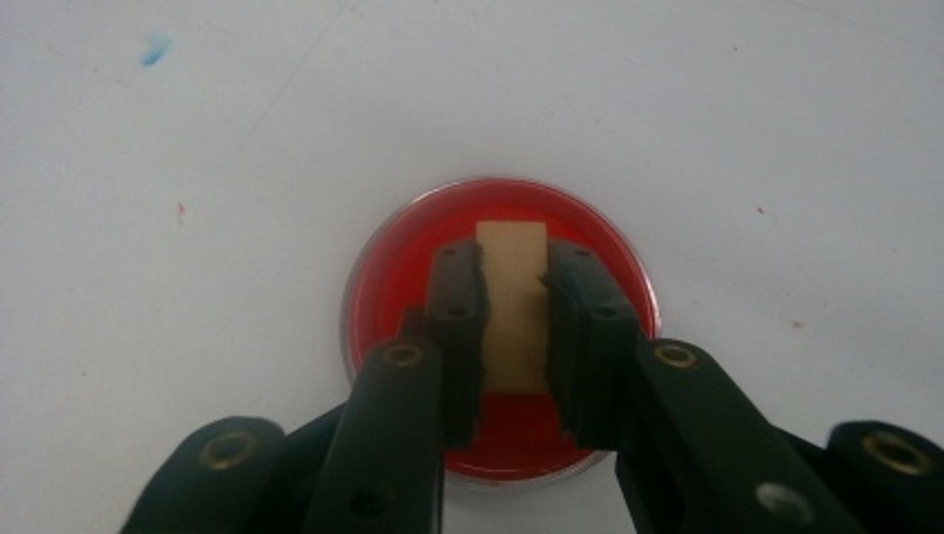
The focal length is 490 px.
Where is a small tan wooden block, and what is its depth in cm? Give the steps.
Pixel: (513, 241)
Edge pixels: (512, 223), (512, 392)
Span in the image = 392 - 223 = 169 px
Real span ≈ 3.4 cm
Distance = focal length × real span / span in the image = 490 × 3.4 / 169 = 9.9 cm
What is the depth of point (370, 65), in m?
0.16
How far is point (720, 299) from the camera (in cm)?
13.9
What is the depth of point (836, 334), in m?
0.14
